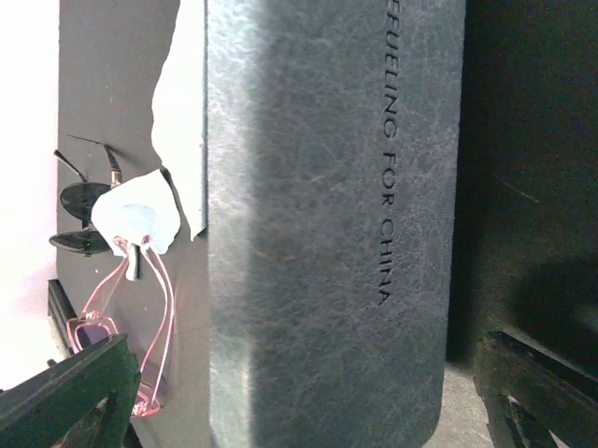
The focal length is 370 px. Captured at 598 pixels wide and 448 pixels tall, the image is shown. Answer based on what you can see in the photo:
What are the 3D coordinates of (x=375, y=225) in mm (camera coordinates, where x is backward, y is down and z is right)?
(-73, 0, 16)

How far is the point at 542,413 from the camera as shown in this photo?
68mm

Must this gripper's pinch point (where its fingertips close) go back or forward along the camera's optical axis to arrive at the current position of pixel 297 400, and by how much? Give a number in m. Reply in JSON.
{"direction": "back", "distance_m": 0.030}

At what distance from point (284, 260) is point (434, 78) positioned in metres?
0.056

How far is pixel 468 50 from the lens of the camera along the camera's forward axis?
4.26 inches

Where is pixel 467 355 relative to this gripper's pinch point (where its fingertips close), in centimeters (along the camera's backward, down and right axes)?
(-1.7, 0.7, 5.1)

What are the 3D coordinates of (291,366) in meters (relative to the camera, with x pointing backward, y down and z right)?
(-0.064, 0.025, -0.001)

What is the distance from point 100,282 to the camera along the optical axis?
1.406 feet

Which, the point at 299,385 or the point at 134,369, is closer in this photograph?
the point at 299,385

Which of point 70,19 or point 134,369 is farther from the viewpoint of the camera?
point 70,19

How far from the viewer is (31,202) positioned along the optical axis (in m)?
0.644

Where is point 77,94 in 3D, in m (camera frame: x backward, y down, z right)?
(-0.477, -0.172, -0.288)

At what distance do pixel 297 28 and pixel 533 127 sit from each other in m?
0.075

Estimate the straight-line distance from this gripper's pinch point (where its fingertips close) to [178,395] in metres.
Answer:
0.223

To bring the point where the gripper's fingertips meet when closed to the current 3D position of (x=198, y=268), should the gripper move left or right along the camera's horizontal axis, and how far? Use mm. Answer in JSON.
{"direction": "left", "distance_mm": 67}

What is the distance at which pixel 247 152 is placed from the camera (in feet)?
0.186

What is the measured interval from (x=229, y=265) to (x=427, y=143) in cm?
5.3

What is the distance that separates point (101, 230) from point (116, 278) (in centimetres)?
8.9

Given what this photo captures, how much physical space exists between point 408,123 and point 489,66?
48 mm

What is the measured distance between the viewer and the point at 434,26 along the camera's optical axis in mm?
80

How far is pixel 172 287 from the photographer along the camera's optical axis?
27.4 cm

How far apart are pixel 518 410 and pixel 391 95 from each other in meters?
0.074

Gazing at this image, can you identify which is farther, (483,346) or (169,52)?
(169,52)

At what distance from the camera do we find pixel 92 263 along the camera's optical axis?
0.456 meters

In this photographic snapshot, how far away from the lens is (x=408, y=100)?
3.02 inches

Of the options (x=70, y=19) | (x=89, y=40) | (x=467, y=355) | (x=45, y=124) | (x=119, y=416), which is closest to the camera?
(x=119, y=416)

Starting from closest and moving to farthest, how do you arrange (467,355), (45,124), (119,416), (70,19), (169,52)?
1. (119,416)
2. (467,355)
3. (169,52)
4. (70,19)
5. (45,124)
